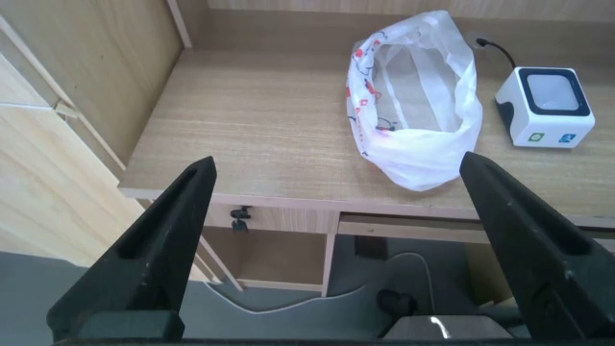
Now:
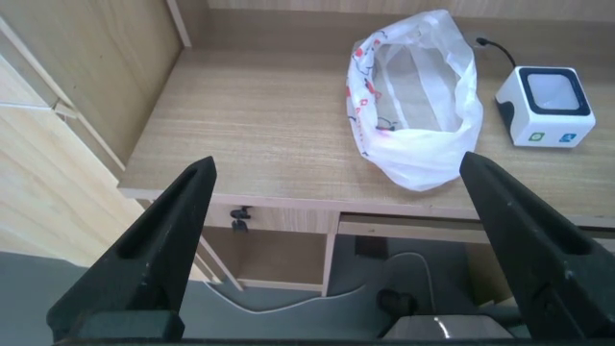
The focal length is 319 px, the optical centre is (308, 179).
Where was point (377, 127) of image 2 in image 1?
[377, 127]
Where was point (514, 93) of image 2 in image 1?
[514, 94]
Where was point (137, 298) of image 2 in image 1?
on the gripper
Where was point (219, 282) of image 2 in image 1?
[219, 282]
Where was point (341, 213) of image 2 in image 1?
[341, 213]
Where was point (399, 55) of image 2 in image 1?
[399, 55]
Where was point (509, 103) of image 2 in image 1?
[509, 103]
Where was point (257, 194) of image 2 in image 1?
[257, 194]
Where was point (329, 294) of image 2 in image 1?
[329, 294]
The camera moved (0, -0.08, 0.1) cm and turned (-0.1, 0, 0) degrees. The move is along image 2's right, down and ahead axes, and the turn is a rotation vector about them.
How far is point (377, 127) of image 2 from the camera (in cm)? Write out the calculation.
In image 1: (377, 127)
Lens distortion: small
Without the rotation = (377, 127) rotated by (0.1, 0, 0) degrees = (377, 126)
Shift in y = 126 - 127 = -1 px, too small to triangulate
Estimated depth ≈ 39.1 cm
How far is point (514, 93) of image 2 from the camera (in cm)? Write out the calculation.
In image 1: (514, 94)
Lens distortion: small
Without the rotation = (514, 94) rotated by (0.1, 0, 0) degrees = (514, 93)
Shift in x = 514 - 514 = 0 px, too small to triangulate
Estimated depth ≈ 48.6 cm
